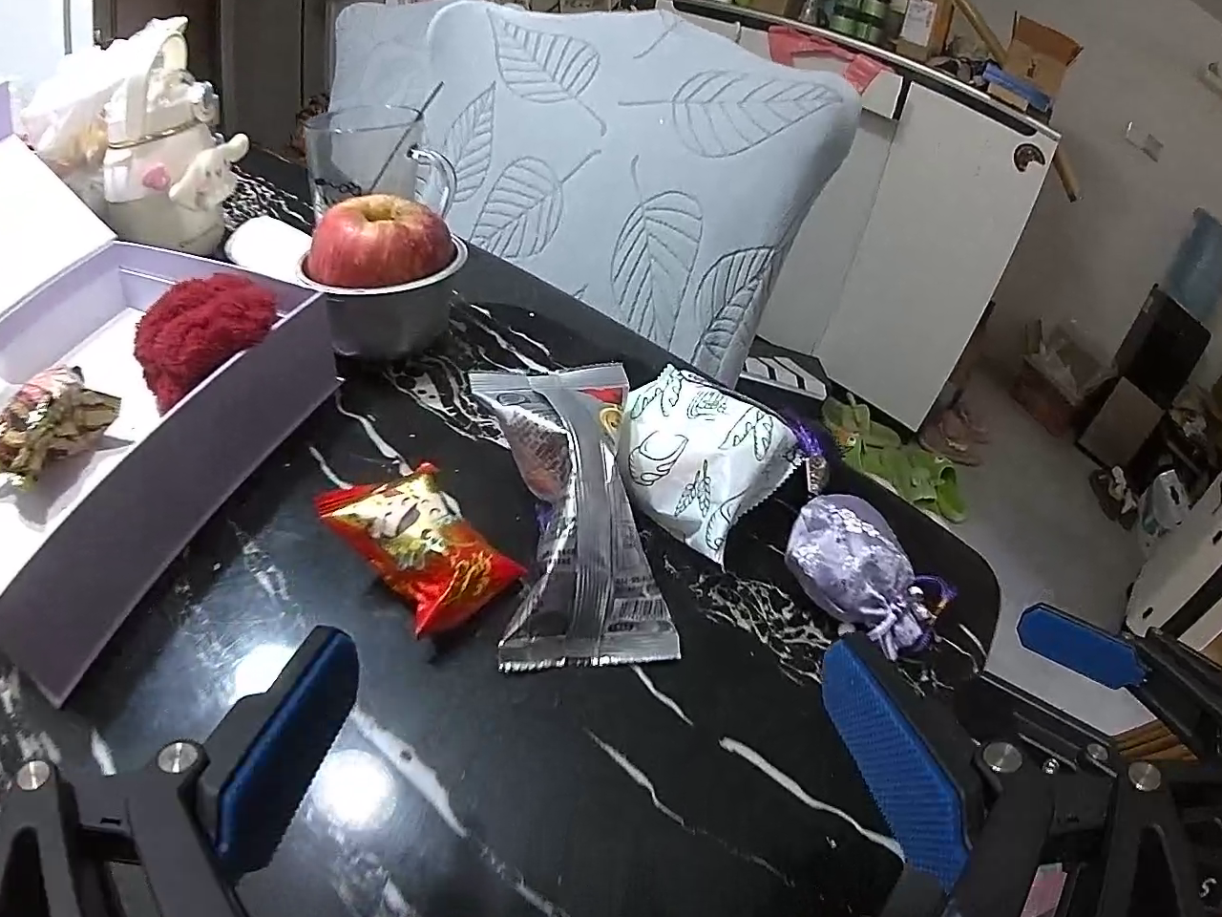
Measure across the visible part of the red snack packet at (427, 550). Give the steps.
Actual span ~ 6.1 cm
Opposite edges: (373, 484), (478, 612)
Span in the image = sqrt((478 - 373)**2 + (612 - 484)**2) = 166 px
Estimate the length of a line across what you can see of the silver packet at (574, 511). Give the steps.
Actual span ~ 11.8 cm
Opposite edges: (561, 372), (590, 666)
Span in the image = sqrt((590 - 561)**2 + (666 - 372)**2) = 295 px
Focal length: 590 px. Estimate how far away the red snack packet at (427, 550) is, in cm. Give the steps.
Distance = focal length * actual span / span in the image = 590 * 6.1 / 166 = 21.7 cm
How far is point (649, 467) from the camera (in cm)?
24.1
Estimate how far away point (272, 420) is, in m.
0.25
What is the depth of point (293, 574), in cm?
21.5
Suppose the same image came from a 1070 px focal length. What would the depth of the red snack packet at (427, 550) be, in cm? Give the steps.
Distance = focal length * actual span / span in the image = 1070 * 6.1 / 166 = 39.3 cm
